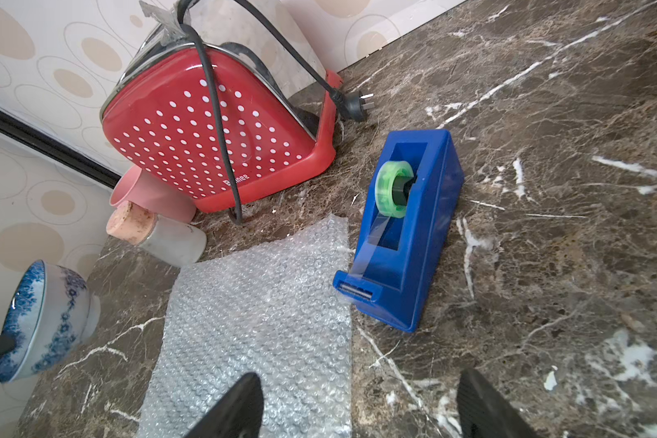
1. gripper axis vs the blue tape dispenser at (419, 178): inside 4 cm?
No
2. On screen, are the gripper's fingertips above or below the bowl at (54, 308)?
The gripper's fingertips appear below the bowl at (54, 308) in the frame.
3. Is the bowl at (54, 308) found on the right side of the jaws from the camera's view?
No
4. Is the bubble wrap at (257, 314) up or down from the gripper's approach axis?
For pointing at the bubble wrap at (257, 314), the required vertical shift in the tool frame is down.
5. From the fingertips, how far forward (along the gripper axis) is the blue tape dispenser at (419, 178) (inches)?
About 5.8 in along the axis.
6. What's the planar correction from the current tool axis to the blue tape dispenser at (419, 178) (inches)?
It's 1.8 in right and 0.9 in up in the gripper's frame.
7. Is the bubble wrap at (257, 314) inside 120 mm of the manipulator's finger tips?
No
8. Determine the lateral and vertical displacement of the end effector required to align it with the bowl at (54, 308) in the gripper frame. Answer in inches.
The in-plane displacement from the gripper axis to the bowl at (54, 308) amounts to 11.9 in left and 4.0 in down.
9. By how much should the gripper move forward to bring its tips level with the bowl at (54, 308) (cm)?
About 14.6 cm along the axis.
